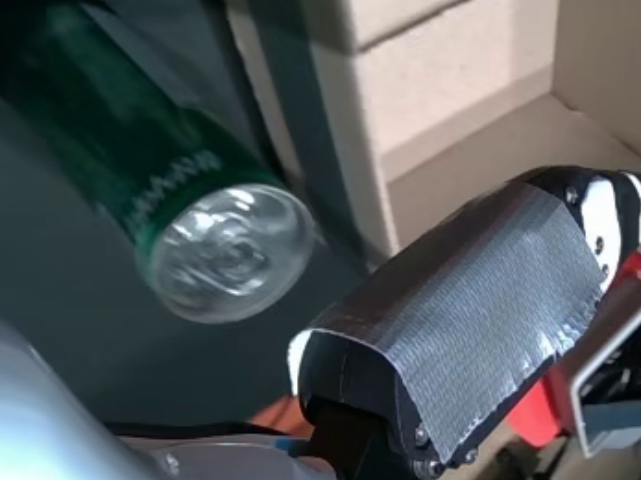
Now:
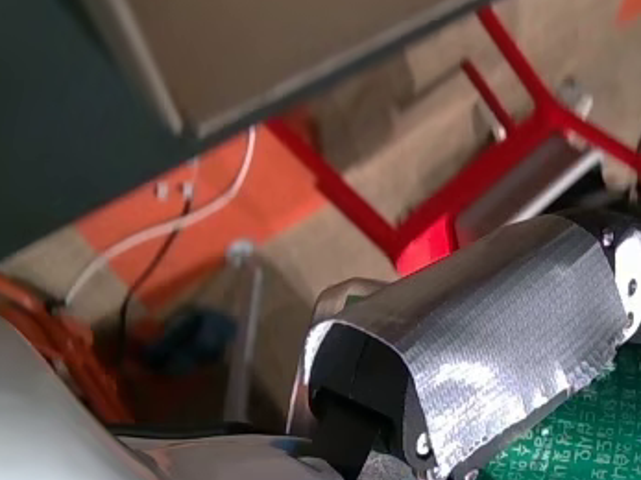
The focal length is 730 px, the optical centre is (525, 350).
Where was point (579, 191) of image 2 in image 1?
out of view
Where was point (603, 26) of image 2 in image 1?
out of view
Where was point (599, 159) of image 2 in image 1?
out of view
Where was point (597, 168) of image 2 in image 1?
out of view
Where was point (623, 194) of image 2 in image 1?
out of view
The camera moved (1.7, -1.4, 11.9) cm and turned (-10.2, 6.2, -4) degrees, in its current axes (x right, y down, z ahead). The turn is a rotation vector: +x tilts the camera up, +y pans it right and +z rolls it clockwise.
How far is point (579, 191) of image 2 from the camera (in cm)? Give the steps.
Match in image 1: out of view, so can't triangulate
Depth by eye: about 123.3 cm
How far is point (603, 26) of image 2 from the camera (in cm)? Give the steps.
Match in image 1: out of view, so can't triangulate
Depth by eye: about 191.3 cm
